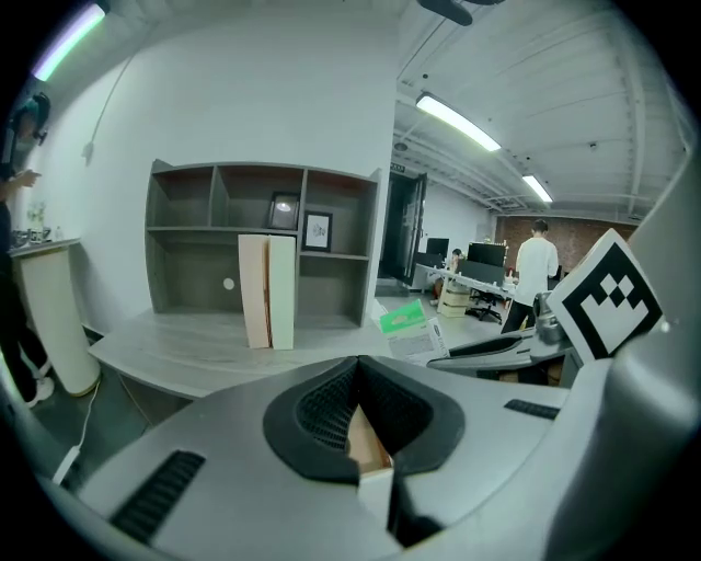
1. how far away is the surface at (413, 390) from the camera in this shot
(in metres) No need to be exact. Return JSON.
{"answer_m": 0.06}
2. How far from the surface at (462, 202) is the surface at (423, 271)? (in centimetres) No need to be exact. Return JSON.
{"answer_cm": 224}
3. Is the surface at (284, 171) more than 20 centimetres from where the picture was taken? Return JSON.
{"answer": true}
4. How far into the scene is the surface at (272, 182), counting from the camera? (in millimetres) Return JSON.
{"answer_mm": 539}
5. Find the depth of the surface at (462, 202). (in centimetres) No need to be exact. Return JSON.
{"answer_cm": 371}
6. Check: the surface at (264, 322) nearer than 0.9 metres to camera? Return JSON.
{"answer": true}
